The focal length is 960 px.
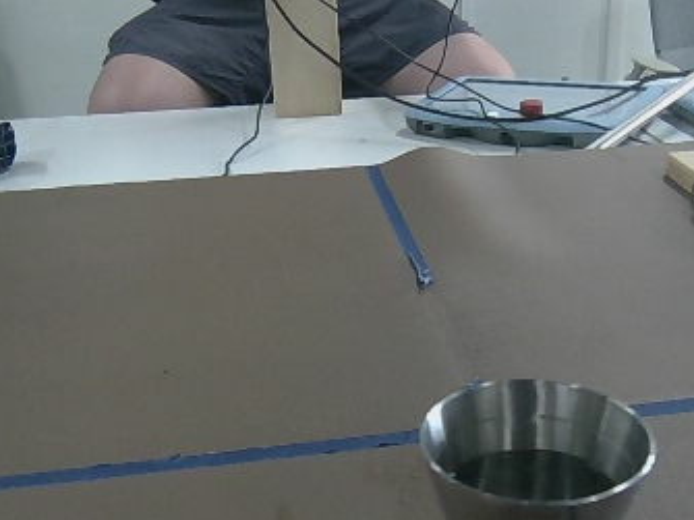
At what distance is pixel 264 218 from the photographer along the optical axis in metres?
0.680

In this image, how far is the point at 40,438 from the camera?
426 millimetres

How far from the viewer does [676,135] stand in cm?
117.9

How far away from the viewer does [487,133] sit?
47.23 inches

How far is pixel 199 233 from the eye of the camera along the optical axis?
655 millimetres

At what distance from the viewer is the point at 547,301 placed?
0.529 metres

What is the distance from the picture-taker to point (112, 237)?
65.9cm

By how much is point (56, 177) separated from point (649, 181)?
71.9 cm

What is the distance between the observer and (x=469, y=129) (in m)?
1.212

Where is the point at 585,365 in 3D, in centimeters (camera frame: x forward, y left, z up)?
(45.8, -11.5, -5.1)

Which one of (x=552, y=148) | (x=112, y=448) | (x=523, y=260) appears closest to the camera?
(x=112, y=448)

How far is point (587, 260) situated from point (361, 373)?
190 mm

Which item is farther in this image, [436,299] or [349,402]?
[436,299]

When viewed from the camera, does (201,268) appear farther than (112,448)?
Yes

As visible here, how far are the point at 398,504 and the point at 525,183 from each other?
0.404 m

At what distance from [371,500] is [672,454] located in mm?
126

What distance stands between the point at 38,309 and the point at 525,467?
1.338 ft

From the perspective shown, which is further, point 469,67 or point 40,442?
point 469,67

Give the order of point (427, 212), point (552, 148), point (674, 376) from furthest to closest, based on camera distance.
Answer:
point (552, 148)
point (427, 212)
point (674, 376)

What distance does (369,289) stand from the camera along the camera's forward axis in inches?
21.92

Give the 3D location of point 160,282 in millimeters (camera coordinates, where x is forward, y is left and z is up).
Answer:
(580, 110, -14)

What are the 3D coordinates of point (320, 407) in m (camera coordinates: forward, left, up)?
(0.436, 0.012, -0.067)
